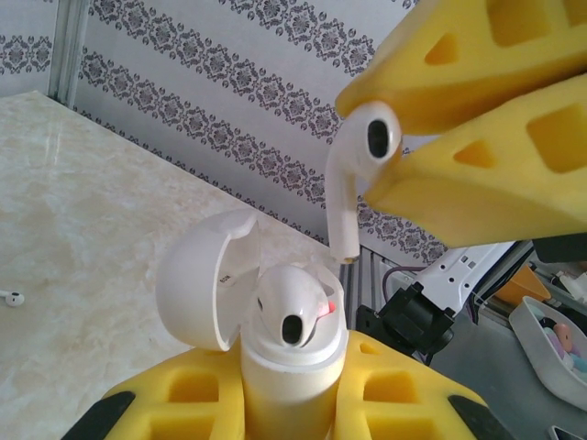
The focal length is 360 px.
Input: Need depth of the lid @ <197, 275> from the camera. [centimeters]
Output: 6.7
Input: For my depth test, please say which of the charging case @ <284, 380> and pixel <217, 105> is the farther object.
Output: pixel <217, 105>
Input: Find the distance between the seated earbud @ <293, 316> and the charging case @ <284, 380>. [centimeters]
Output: 1.2
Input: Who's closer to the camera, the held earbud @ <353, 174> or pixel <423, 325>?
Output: held earbud @ <353, 174>
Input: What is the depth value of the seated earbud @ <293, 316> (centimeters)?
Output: 6.4
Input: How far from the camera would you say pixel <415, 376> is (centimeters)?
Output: 7.0
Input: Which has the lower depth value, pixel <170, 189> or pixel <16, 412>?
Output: pixel <16, 412>
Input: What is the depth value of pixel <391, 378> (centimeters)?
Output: 7.1
